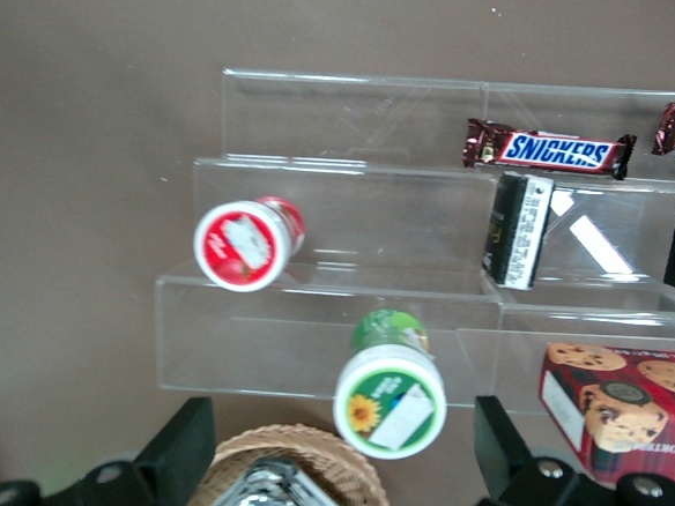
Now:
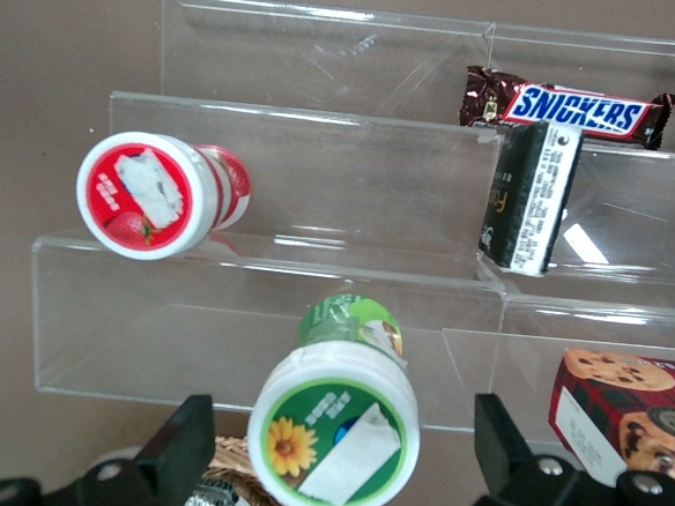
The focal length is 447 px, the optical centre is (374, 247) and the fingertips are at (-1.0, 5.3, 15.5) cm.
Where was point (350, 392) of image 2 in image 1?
[400, 376]
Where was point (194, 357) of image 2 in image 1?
[274, 358]
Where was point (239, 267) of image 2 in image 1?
[307, 292]
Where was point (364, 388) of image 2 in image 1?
[408, 374]
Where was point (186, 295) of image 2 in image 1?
[266, 313]
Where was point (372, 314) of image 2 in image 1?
[406, 323]
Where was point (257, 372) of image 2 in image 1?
[321, 367]
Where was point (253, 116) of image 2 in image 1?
[305, 173]
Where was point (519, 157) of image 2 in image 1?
[508, 202]
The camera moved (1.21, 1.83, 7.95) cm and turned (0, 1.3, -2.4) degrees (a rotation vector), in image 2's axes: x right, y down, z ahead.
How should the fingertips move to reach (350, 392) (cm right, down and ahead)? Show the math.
Match in image 1: (400, 376)
Lens distortion: small
Corrected for the turn = (400, 376) rotated by (0, -1.3, 2.4) degrees = (384, 377)
Shift in x = 384 - 350 = 34 px
Pixels from centre = 384 - 374 = 10 px
Depth = (focal length * move right - pixels from centre * move ahead) / shift = (447 * 1.21 - 10 * 7.95) / 34 = (540.87 - 79.5) / 34 = 461.37 / 34 = 13.6 cm
Right of the camera = (x - centre x) * depth / focal length = (350 - 374) * 13.6 / 447 = -0.7 cm
Down from the camera = (y - centre y) * depth / focal length = (392 - 247) * 13.6 / 447 = 4.4 cm
Offset = (right, down, depth) - fingertips = (-0.7, 4.4, 13.6) - (-1.0, 5.3, 15.5) = (0.3, -0.9, -1.9) cm
Would the fingertips close on that exact spot? maybe
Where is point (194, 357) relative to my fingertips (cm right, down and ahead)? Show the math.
Match in image 1: (274, 358)
Lens distortion: small
Corrected for the turn = (274, 358) rotated by (0, -1.3, 2.4) degrees = (259, 354)
Shift in x = 259 - 194 = 65 px
Pixels from centre = 259 - 374 = -115 px
Depth = (focal length * move right - pixels from centre * move ahead) / shift = (447 * 1.21 - (-115) * 7.95) / 65 = (540.87 - (-914.25)) / 65 = 1455.12 / 65 = 22.4 cm
Right of the camera = (x - centre x) * depth / focal length = (194 - 374) * 22.4 / 447 = -9.0 cm
Down from the camera = (y - centre y) * depth / focal length = (357 - 247) * 22.4 / 447 = 5.5 cm
Offset = (right, down, depth) - fingertips = (-9.0, 5.5, 22.4) - (-1.0, 5.3, 15.5) = (-8.0, 0.2, 6.9) cm
Would the fingertips close on that exact spot? no
